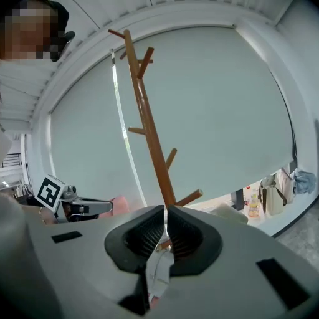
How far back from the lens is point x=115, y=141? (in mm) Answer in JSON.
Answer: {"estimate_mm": 793}
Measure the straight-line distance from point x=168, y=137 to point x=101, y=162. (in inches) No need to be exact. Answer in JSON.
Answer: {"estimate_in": 27}
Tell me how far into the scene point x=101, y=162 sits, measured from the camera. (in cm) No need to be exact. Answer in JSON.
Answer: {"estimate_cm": 85}
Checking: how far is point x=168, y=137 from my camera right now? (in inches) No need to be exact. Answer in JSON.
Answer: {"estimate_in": 27}
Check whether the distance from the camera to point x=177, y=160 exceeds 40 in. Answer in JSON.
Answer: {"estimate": false}
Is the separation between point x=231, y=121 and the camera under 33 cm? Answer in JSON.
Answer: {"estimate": false}
